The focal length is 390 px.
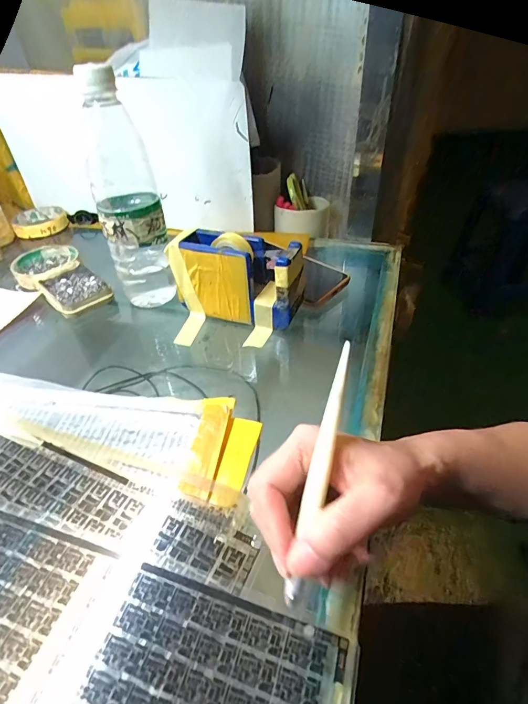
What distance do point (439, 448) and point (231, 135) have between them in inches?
17.97

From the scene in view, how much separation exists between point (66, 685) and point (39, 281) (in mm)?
434

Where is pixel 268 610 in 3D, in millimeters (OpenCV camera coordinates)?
(2, 142, 215)

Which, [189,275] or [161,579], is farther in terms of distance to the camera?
[189,275]

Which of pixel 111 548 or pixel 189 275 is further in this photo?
pixel 189 275

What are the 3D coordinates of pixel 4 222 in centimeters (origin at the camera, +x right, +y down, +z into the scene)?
(-41.1, -20.5, 62.0)

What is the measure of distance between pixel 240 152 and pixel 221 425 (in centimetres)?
38.5

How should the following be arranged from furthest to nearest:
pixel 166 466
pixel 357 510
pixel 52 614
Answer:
pixel 166 466
pixel 52 614
pixel 357 510

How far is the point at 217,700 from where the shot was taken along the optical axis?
18.8cm

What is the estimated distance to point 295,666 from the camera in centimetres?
19.7

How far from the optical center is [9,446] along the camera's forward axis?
30.5cm

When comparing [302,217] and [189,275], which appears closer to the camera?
[189,275]

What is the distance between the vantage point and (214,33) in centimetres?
51.0

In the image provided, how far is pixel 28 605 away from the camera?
0.715ft

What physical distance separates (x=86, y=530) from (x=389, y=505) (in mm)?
188

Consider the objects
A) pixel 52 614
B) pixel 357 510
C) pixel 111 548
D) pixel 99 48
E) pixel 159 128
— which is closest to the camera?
pixel 357 510

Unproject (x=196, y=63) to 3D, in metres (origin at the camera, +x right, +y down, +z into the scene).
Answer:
(-0.088, -0.376, 0.509)

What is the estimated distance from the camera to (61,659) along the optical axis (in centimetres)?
19.9

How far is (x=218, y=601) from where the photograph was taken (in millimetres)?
217

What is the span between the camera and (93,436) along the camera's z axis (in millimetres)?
310

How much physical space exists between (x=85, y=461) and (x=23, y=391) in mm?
118

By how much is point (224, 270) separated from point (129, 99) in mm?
330

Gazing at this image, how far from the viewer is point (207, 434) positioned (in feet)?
0.989
